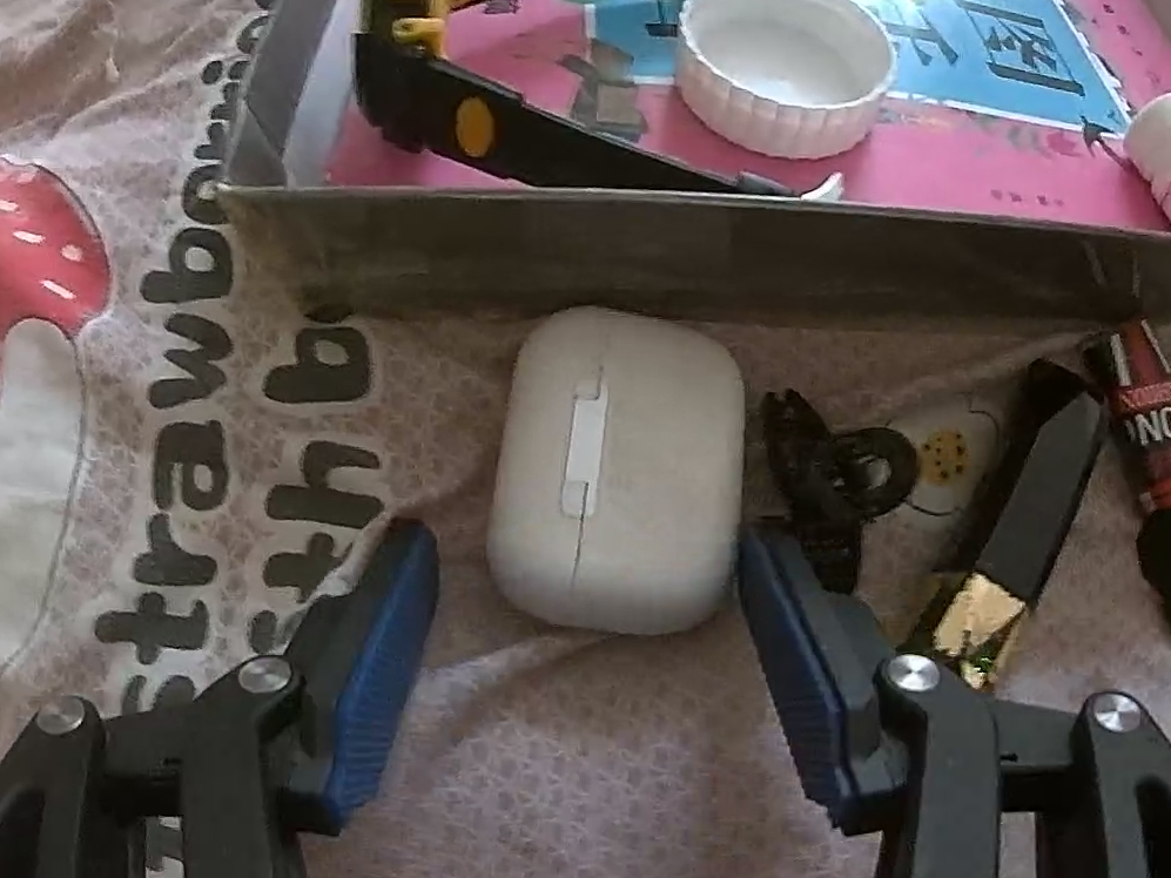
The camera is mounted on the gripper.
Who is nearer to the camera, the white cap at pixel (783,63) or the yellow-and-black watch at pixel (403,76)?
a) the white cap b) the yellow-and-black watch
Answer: b
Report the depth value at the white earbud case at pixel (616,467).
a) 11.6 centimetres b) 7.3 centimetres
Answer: a
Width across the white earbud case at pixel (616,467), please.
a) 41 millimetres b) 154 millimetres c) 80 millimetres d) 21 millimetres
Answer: a
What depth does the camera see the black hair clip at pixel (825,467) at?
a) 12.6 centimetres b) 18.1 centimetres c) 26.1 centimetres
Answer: a
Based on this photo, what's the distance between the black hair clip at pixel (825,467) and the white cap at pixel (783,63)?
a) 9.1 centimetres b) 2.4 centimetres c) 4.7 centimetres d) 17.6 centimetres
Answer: a
